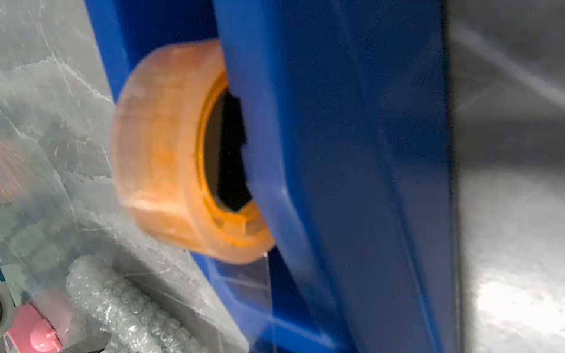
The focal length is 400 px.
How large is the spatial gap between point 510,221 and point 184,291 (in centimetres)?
17.8

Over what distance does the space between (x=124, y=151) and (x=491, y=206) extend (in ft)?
0.327

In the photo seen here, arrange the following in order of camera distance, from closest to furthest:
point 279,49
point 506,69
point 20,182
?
point 279,49, point 506,69, point 20,182

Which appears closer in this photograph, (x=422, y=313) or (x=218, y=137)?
(x=218, y=137)

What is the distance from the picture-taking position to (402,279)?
0.326 feet

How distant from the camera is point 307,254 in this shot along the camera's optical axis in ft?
0.249

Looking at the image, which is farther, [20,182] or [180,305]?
[20,182]

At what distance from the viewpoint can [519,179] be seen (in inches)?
4.39

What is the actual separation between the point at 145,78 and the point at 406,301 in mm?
78

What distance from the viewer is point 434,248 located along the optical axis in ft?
0.360

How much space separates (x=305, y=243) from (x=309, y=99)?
24 millimetres

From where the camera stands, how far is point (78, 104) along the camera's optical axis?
0.793 feet

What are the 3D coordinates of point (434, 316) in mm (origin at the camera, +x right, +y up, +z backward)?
(41, -36, -113)

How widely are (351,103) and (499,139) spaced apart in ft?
0.186

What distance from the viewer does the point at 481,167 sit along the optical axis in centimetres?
11.6

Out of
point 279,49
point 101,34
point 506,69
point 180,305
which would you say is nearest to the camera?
point 279,49

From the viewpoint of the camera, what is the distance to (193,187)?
6.8 cm

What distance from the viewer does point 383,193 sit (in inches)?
3.47

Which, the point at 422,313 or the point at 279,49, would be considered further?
the point at 422,313

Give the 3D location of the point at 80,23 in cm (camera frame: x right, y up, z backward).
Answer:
(-11.4, 8.0, -21.3)

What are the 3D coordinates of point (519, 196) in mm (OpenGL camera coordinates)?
(62, -5, -113)

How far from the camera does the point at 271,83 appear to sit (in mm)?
62

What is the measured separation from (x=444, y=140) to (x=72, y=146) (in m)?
0.244
